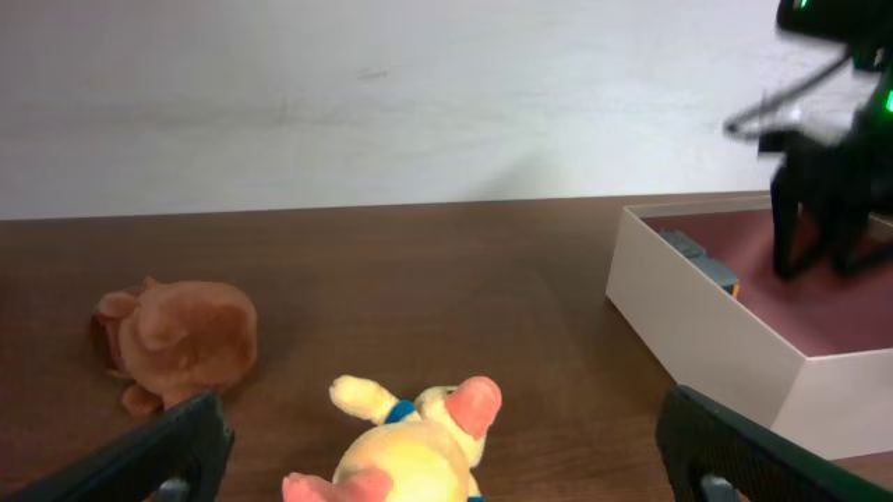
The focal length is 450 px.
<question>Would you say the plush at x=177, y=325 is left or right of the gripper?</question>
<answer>left</answer>
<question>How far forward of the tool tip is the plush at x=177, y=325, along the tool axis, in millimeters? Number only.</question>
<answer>167</answer>
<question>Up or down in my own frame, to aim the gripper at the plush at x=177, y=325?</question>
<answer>down</answer>
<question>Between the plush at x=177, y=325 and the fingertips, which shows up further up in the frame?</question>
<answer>the plush at x=177, y=325</answer>
